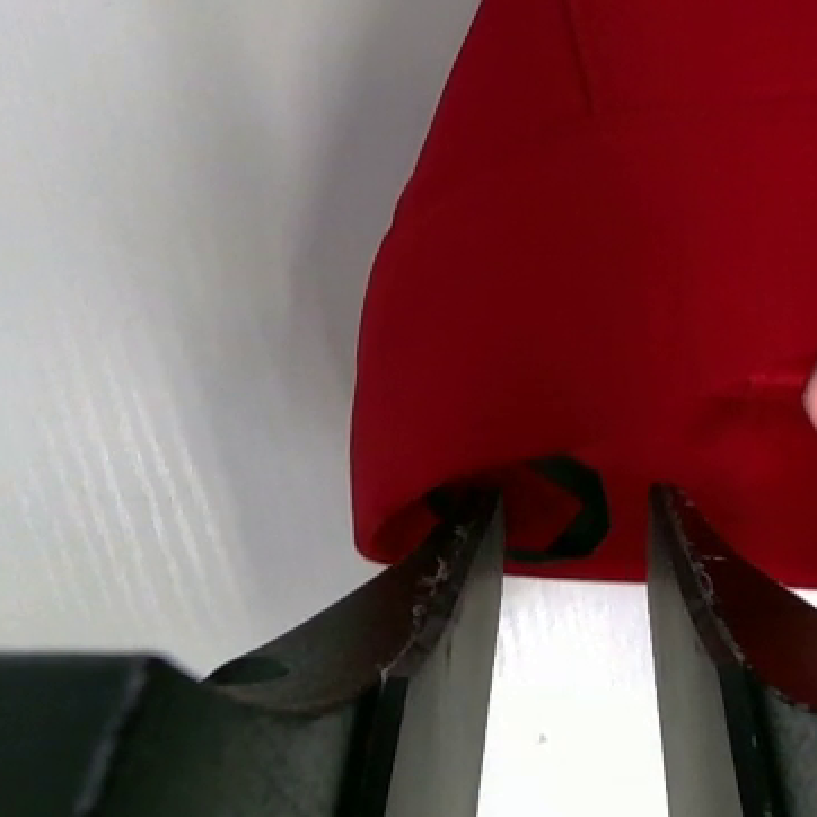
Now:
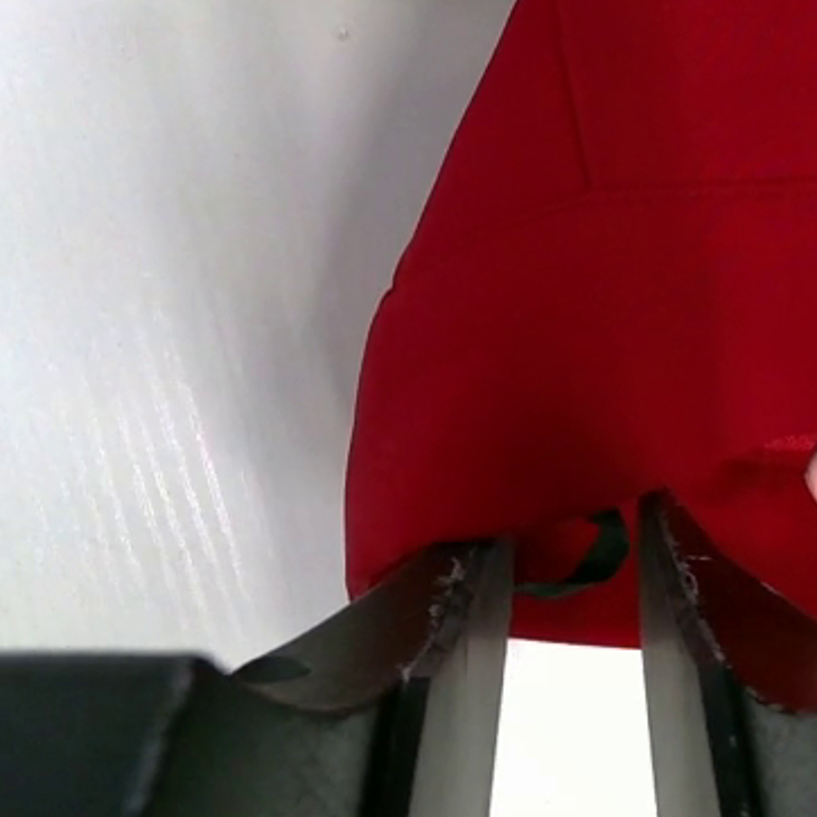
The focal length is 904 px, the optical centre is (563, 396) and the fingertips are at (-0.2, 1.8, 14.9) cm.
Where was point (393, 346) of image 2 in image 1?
[397, 284]
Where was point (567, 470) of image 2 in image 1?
[570, 393]
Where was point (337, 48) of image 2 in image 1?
out of view
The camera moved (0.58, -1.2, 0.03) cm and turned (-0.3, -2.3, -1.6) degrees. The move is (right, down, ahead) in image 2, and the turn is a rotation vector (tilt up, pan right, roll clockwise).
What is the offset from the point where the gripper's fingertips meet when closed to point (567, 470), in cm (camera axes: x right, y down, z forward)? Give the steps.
Match in image 1: (570, 393)
Lens distortion: small
Without the rotation = (570, 393) rotated by (0.3, 2.3, 1.6) degrees = (606, 389)
Parallax in y = 389 - 470 = -81 px
Pixels from centre = 389 - 396 = -7 px
Depth = (focal length * move down - pixels from centre * move ahead) / parallax = (904 * (-1.2) - (-7) * 0.03) / (-81) = (-1084.8 - (-0.21)) / (-81) = -1084.59 / (-81) = 13.4 cm
Right of the camera = (x - centre x) * depth / focal length = (567 - 563) * 13.4 / 904 = 0.1 cm
Down from the camera = (y - centre y) * depth / focal length = (470 - 396) * 13.4 / 904 = 1.1 cm
From the fingertips = (right, down, depth) - fingertips = (0.1, 1.1, 13.4) - (-0.2, 1.8, 14.9) = (0.3, -0.7, -1.5) cm
Is that point where the fingertips would close? maybe
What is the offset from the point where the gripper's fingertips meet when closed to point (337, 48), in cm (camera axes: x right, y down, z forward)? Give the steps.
Match in image 1: out of view, so can't triangulate
Depth by eye: about 16.2 cm
Right of the camera = (x - centre x) * depth / focal length = (337 - 563) * 16.2 / 904 = -4.0 cm
Down from the camera = (y - centre y) * depth / focal length = (48 - 396) * 16.2 / 904 = -6.2 cm
From the fingertips = (right, down, depth) - fingertips = (-4.0, -6.2, 16.2) - (-0.2, 1.8, 14.9) = (-3.8, -8.0, 1.3) cm
Is that point where the fingertips would close? no
